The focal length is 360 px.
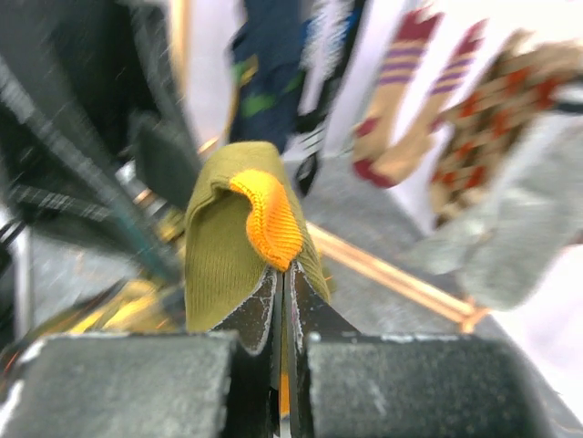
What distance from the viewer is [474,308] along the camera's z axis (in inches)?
23.47

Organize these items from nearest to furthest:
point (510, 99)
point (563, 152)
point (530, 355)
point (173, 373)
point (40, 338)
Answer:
point (173, 373), point (563, 152), point (40, 338), point (510, 99), point (530, 355)

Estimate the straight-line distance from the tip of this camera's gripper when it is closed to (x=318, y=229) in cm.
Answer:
49.6

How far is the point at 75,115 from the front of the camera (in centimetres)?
13.8

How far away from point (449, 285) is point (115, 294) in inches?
22.85

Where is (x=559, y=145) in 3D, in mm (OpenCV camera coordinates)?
(227, -62, 296)

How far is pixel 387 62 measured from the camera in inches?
20.42

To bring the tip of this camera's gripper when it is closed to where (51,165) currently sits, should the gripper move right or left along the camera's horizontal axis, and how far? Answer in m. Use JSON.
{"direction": "left", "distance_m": 0.091}

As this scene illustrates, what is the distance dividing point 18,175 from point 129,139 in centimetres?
7.3

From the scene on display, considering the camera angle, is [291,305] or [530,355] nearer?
[291,305]

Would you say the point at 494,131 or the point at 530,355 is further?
the point at 530,355

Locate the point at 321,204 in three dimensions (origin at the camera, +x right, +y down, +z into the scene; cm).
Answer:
(6.5, -3.2, 75.0)

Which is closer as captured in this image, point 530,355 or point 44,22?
point 44,22

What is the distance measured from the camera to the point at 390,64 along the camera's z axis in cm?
52.1

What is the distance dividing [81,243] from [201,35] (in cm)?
55.1

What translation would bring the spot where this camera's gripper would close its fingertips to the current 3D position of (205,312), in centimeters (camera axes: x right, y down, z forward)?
(-3.6, 2.1, 1.1)

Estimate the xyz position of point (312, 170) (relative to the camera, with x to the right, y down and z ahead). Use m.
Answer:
(0.044, -0.095, 0.681)

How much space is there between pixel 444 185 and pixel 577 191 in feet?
0.96

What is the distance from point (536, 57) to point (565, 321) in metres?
0.42

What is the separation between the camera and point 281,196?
131 mm

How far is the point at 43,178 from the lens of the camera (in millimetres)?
143

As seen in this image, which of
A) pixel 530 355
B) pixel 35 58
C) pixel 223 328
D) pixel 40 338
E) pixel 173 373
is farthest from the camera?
pixel 530 355

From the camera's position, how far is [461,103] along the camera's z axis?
0.56 m

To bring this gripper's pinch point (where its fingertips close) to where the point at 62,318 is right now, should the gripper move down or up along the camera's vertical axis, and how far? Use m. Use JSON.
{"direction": "down", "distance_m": 0.096}

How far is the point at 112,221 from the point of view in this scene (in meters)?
0.14

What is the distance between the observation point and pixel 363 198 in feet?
2.63

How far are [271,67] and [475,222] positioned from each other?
0.937 feet
